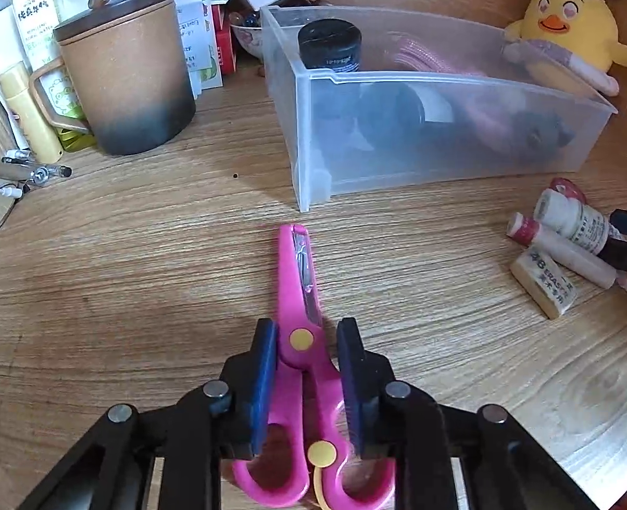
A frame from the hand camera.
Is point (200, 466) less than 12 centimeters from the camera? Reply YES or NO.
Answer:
YES
